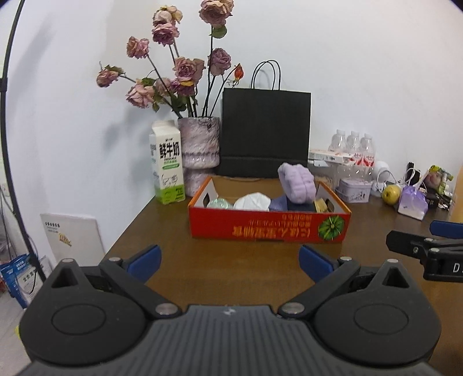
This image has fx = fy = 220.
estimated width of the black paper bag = 25.7 cm
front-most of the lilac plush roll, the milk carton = the lilac plush roll
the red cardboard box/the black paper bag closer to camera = the red cardboard box
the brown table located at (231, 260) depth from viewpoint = 37.0 cm
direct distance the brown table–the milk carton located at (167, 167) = 33.0 cm
